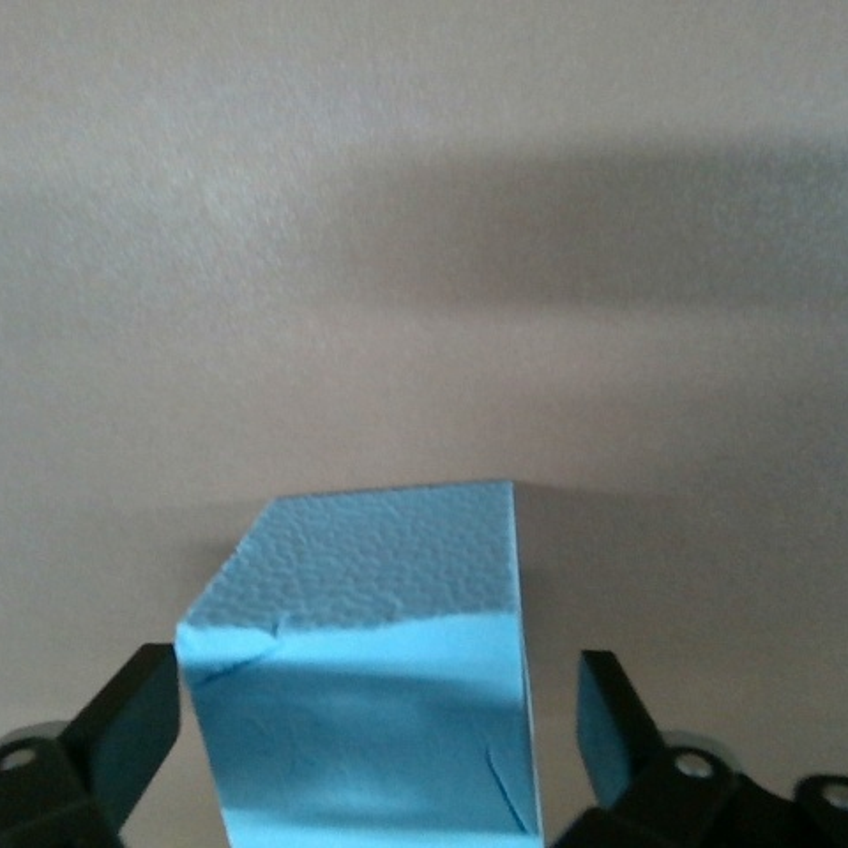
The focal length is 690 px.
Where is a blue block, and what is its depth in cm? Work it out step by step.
Pixel: (352, 645)
Edges: (191, 691), (523, 663)
Size in the image = √((523 − 191)² + (691 − 663)²) = 333 px
Actual size ≈ 5.7 cm
Depth = focal length × actual size / size in the image = 690 × 5.7 / 333 = 11.8 cm
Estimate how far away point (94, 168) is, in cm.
15.0
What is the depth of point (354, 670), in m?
0.114
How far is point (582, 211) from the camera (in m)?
0.145
